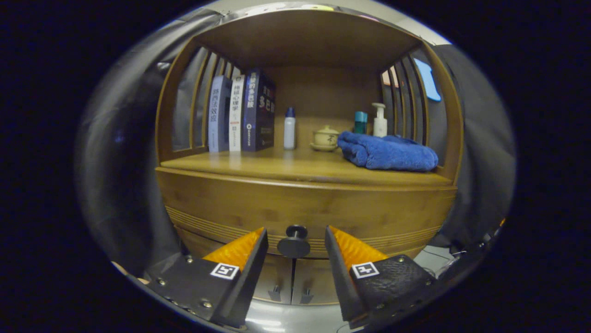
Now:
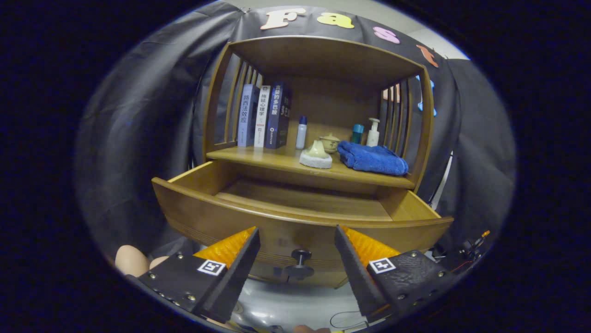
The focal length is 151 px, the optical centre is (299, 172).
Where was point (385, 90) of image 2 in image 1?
[384, 73]
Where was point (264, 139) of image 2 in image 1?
[241, 140]
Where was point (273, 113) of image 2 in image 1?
[249, 105]
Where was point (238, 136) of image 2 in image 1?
[208, 139]
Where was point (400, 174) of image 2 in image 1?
[430, 168]
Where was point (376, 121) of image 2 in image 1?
[381, 106]
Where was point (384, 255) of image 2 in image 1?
on the gripper
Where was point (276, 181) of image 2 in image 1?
hidden
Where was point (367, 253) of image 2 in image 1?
on the gripper
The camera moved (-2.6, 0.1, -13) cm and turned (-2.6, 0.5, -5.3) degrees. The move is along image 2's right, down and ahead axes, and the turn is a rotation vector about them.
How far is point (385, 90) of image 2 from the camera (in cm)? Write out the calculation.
Match in image 1: (384, 73)
Lens distortion: too large to triangulate
Estimated depth ≈ 47.3 cm
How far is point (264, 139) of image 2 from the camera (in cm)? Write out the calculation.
Match in image 1: (241, 140)
Lens distortion: too large to triangulate
Estimated depth ≈ 49.3 cm
